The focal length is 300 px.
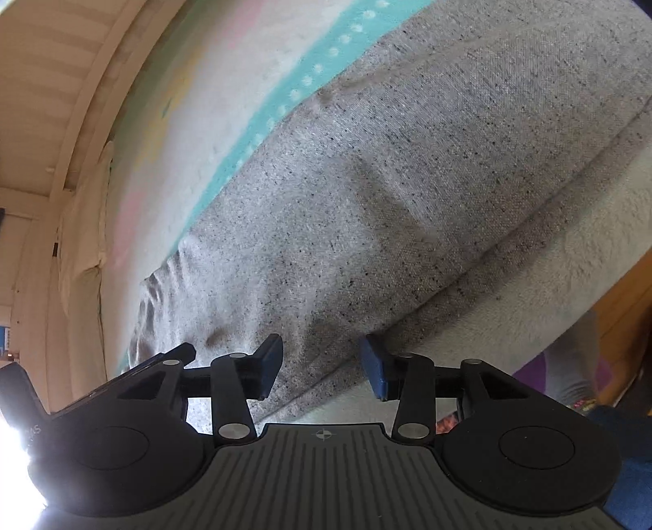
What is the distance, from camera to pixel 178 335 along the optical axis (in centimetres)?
29.8

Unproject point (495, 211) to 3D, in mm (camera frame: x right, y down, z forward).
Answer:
(77, -31, 118)

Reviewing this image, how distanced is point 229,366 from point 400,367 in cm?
5.4

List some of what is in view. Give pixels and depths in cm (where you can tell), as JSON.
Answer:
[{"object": "sock", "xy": [571, 367]}, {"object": "pants", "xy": [387, 184], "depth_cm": 14.9}]

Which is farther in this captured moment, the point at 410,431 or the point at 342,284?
the point at 342,284

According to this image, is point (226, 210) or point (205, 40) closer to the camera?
point (226, 210)

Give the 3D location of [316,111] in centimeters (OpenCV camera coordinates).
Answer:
(-0.5, -11.5, 18.4)

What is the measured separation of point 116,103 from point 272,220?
125.2cm

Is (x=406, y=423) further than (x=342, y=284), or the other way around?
(x=342, y=284)

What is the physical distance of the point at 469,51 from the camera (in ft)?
0.39

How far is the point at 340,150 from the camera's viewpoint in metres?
0.17

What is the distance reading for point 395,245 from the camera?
14.1cm

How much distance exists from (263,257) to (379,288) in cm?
10.1

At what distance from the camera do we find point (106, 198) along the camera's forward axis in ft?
2.88

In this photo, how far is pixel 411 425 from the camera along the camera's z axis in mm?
61

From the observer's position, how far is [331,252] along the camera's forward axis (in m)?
0.16

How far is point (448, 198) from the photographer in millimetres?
131

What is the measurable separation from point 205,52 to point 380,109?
1.794 feet
